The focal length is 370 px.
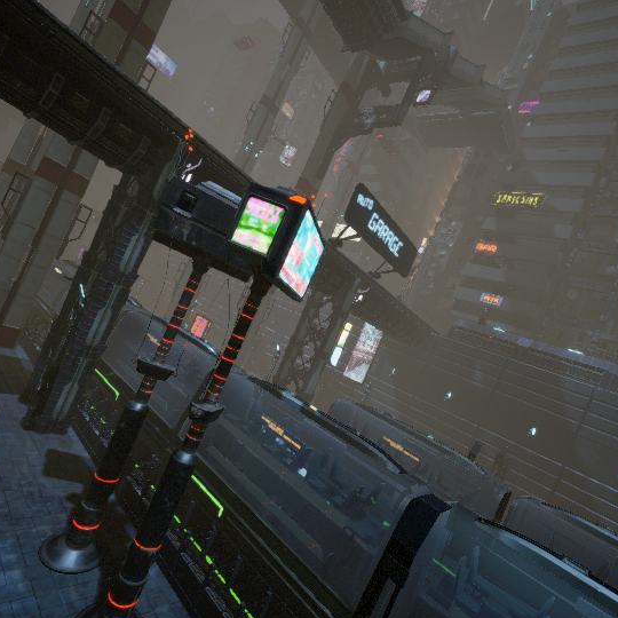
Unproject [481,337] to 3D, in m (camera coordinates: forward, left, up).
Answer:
(31.29, -14.93, -2.51)

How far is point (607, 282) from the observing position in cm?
3853

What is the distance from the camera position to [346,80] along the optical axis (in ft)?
106

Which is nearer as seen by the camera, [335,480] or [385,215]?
[335,480]

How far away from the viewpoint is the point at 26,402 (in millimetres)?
15025

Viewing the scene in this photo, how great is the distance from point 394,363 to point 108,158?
93.3 feet

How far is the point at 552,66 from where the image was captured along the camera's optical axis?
45.4 m

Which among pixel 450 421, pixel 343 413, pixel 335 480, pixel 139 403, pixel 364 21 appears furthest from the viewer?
pixel 450 421

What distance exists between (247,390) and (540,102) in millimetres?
51594

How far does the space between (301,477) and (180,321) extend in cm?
604

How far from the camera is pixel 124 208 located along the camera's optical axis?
1601cm

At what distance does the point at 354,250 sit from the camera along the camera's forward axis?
5916 centimetres

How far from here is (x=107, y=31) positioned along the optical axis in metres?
20.0

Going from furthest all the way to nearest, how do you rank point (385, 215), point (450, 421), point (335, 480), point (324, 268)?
point (450, 421), point (324, 268), point (385, 215), point (335, 480)

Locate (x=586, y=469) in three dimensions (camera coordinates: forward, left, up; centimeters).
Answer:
(2409, -1900, -1104)

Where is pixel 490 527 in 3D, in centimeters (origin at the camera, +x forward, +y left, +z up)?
(749, -388, -467)

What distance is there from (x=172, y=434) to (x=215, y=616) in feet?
20.8

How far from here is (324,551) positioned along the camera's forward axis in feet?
35.2

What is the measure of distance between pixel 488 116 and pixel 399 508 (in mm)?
47430

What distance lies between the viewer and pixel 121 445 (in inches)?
345

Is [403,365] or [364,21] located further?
[403,365]

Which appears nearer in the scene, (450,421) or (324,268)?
(324,268)

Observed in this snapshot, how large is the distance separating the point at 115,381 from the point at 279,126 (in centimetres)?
7777
